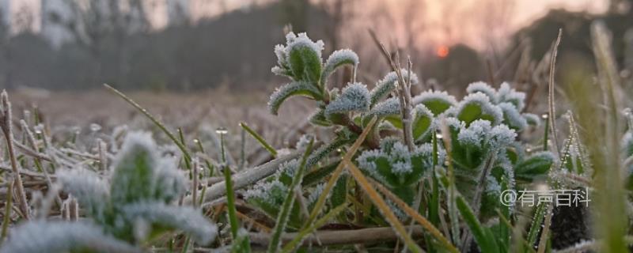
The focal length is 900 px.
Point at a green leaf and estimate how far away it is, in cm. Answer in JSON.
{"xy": [134, 170], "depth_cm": 13.3}
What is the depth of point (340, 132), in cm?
19.3
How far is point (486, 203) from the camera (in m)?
0.18
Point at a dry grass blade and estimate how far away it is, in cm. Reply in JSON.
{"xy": [339, 237], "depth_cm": 17.3}
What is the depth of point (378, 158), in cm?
17.9
